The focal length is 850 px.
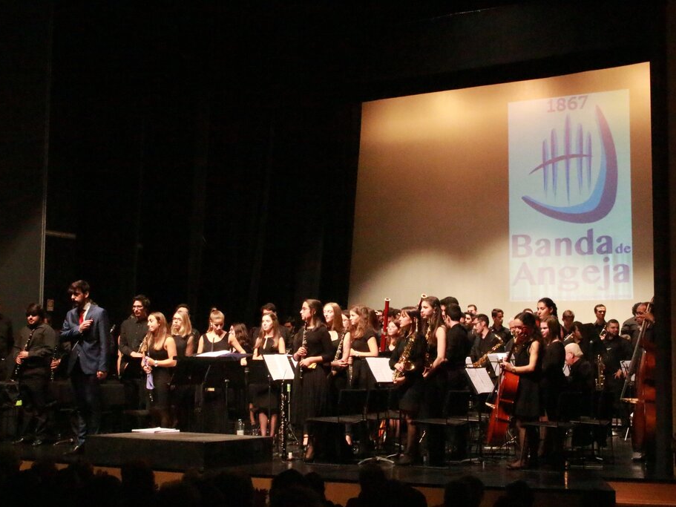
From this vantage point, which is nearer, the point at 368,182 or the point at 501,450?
the point at 501,450

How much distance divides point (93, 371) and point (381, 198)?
8.22 meters

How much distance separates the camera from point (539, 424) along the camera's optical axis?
7.41 m

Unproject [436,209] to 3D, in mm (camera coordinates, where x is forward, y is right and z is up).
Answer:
(14971, 1743, 773)

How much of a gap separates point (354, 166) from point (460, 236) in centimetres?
229

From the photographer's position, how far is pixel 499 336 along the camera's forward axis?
11.3 m

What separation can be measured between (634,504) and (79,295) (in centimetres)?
539

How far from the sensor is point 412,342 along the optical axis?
795cm

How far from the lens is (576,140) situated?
531 inches

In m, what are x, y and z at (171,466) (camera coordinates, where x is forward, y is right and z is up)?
(7.27, -1.43, -1.83)

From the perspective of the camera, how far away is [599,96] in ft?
44.0

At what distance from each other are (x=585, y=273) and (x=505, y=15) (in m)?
4.55

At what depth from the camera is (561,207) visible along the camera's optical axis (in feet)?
44.3

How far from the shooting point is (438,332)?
789 centimetres

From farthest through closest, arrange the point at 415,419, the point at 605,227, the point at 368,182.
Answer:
the point at 368,182 → the point at 605,227 → the point at 415,419

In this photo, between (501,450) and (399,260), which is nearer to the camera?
(501,450)

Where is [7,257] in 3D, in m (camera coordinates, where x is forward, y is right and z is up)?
(10.60, -4.14, -0.05)

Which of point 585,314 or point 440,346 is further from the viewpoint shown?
point 585,314

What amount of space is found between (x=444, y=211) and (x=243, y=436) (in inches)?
312

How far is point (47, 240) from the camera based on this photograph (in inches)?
420

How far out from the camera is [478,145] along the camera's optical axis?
1464cm

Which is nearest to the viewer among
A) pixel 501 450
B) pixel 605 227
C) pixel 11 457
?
pixel 11 457

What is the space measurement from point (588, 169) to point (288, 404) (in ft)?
21.5
